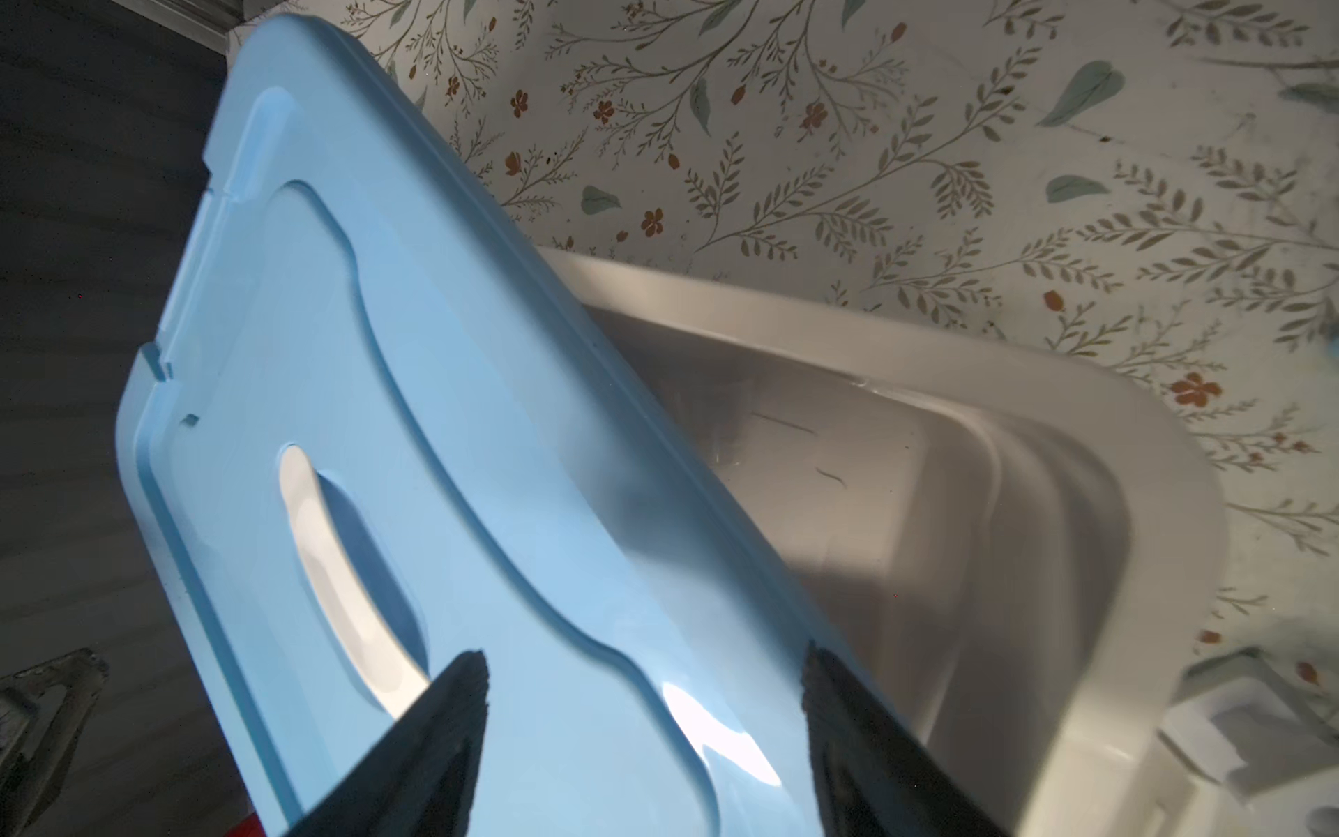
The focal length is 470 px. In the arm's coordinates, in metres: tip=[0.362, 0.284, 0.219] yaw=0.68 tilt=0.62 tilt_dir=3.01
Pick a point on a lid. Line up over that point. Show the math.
Lid: at (434, 434)
Where the gripper would land: (670, 639)
Gap right in the image ~ -0.076 m
Gap up in the image ~ 0.042 m
Image right, in the arm's axes = (cos(yaw), sin(yaw)) = (cos(0.68), sin(0.68)) = (0.778, 0.629)
Image up, in the arm's axes = (-sin(yaw), cos(yaw)) = (-0.629, 0.778)
Move = gap right * image right + gap up * image up = -0.076 * (0.778, 0.629) + 0.042 * (-0.629, 0.778) = (-0.086, -0.015) m
Target = tip + move = (0.362, 0.284) + (-0.086, -0.015) = (0.276, 0.269) m
Length of the move = sqrt((-0.086)**2 + (-0.015)**2) = 0.087 m
Lined up already (within 0.02 m)? 0.087 >= 0.02, so no
